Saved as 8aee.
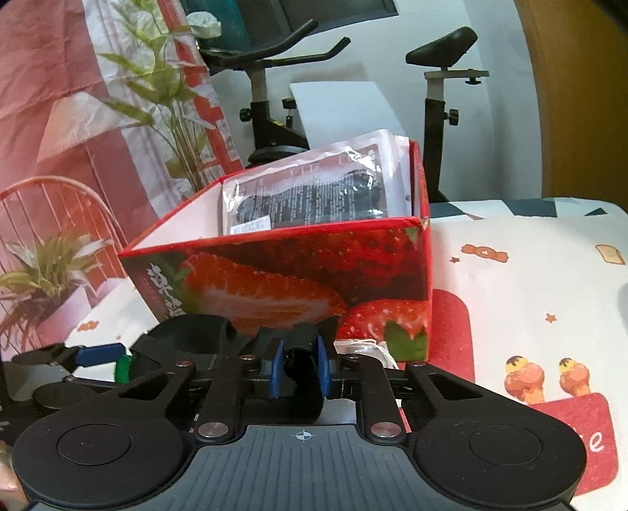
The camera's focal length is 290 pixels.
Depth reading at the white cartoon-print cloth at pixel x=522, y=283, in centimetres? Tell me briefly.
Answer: 23.8 centimetres from the camera.
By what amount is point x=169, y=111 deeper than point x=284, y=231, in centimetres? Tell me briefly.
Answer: Around 45.7 centimetres, I think.
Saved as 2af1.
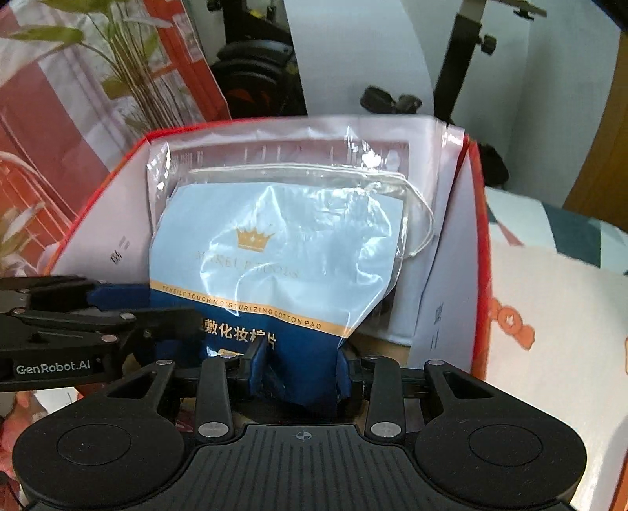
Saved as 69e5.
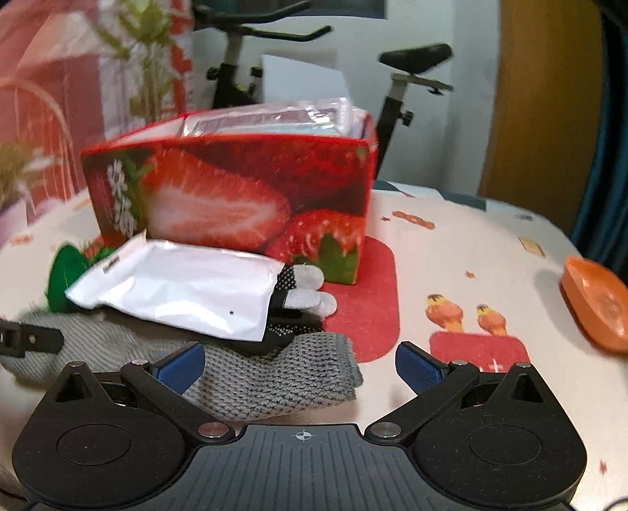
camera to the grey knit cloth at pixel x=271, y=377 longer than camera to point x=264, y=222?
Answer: Nope
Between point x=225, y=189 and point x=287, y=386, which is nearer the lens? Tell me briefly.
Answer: Pretty sure it's point x=287, y=386.
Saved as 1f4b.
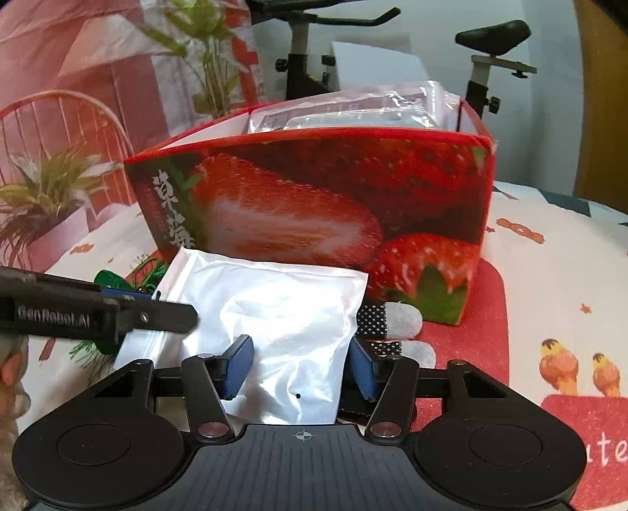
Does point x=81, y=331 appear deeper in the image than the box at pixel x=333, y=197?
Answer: Nope
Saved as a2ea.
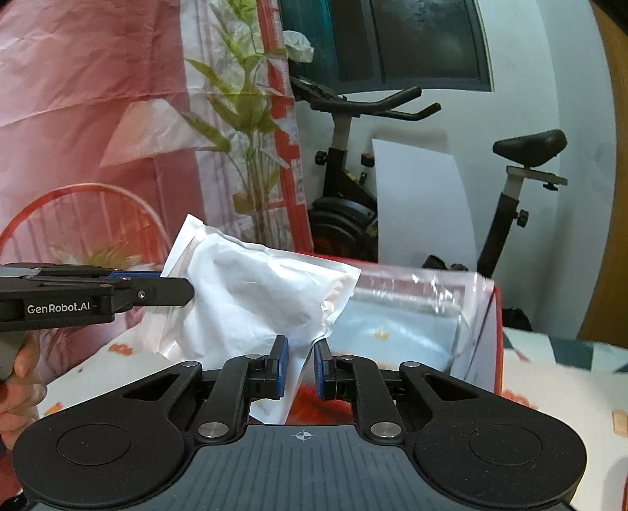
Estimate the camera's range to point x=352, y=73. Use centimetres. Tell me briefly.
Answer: 114.7 centimetres, roughly.
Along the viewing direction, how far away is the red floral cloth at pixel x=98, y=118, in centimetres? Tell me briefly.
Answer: About 37.3 centimetres from the camera.
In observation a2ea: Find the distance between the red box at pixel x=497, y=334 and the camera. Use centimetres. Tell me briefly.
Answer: 23.2 centimetres.
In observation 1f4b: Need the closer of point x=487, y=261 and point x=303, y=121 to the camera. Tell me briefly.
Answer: Point x=487, y=261, it seems.
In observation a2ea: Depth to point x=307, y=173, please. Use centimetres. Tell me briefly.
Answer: It's roughly 104.7 centimetres from the lens.
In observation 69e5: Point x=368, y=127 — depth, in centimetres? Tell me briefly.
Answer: It's roughly 31.1 centimetres from the lens.
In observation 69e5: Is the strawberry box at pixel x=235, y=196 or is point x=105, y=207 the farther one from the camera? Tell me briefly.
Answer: Point x=105, y=207 is farther.
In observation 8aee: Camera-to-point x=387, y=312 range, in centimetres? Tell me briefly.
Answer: I'd say 19.5 centimetres.
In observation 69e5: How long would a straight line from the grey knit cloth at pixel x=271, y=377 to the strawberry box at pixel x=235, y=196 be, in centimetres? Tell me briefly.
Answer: They're about 14.8 centimetres apart.
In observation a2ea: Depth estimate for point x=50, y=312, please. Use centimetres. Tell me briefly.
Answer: Point x=50, y=312 sits about 9.5 centimetres away.
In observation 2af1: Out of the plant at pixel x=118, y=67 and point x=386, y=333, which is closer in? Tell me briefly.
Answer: Point x=386, y=333 is closer to the camera.
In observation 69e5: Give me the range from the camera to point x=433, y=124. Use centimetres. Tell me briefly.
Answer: That's 100.6 centimetres.
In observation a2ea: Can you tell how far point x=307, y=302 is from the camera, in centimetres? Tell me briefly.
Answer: Estimated at 14.4 centimetres.
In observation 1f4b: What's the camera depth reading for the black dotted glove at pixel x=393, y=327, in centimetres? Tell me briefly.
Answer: Estimated at 18.1 centimetres.
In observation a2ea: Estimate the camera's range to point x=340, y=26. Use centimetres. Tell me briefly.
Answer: About 105.8 centimetres from the camera.
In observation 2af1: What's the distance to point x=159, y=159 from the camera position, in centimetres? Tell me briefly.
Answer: Looks like 24.3 centimetres.
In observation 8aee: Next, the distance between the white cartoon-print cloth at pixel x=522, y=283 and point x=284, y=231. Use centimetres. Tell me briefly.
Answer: About 24.8 centimetres, straight-line.
